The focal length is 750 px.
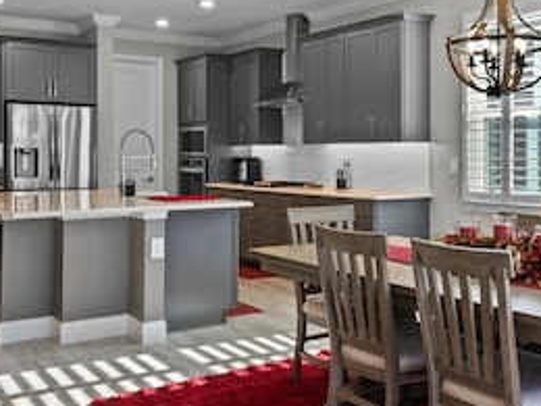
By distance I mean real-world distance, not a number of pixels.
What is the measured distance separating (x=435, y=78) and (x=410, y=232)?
1332 millimetres

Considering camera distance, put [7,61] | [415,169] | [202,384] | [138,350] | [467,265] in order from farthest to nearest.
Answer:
1. [7,61]
2. [415,169]
3. [138,350]
4. [202,384]
5. [467,265]

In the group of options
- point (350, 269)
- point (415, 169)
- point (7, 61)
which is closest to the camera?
point (350, 269)

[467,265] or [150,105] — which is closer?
[467,265]

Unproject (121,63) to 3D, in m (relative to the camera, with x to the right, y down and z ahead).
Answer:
(-1.79, -1.71, 9.36)

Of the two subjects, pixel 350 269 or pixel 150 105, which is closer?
pixel 350 269

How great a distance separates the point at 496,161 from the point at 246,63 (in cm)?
379

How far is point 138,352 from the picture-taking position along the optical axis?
15.7 feet

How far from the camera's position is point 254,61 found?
8.46m

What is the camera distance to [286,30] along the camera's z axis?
7.97 m

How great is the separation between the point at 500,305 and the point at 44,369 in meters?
3.01

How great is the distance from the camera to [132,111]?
31.0 ft

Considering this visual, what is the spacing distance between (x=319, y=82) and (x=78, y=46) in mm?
2837

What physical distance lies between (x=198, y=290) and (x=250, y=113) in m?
3.67

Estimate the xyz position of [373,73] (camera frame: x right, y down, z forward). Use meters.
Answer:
(0.92, -1.15, 6.55)

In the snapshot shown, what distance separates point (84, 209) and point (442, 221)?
116 inches

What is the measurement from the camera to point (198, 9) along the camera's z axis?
7.73 m

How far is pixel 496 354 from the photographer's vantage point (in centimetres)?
260

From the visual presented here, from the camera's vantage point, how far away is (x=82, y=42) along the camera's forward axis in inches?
341

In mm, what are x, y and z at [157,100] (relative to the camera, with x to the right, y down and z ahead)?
(-1377, -1271, 9458)

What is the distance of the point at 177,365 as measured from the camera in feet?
14.7

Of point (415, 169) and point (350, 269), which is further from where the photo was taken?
point (415, 169)

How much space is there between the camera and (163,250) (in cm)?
508
